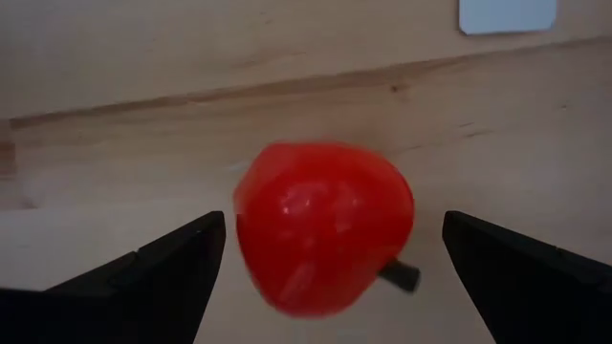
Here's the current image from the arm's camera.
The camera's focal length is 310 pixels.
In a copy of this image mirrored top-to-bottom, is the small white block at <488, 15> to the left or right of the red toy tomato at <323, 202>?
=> Right
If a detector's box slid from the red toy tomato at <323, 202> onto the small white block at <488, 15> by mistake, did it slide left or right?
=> Right
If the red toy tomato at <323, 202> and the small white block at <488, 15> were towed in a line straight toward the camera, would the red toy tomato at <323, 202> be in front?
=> Yes
